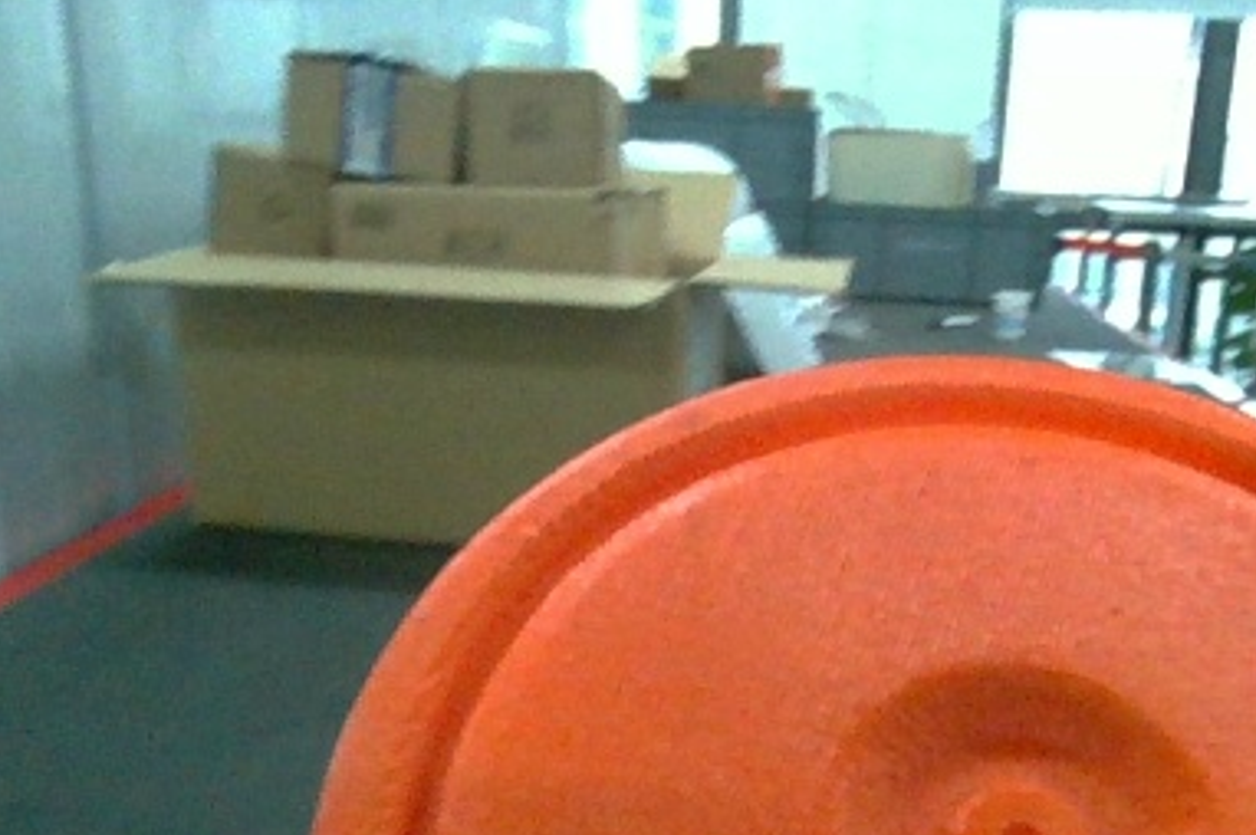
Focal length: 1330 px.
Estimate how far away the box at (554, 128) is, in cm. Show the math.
Actual size: about 13.1 cm
Opposite edges: (468, 128), (619, 128)
Size in the image = 619 - 468 = 151 px
Distance = focal length * actual size / size in the image = 1330 * 13.1 / 151 = 115.4 cm
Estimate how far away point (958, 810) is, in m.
0.071
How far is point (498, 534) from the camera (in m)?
0.076
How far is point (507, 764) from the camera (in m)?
0.072
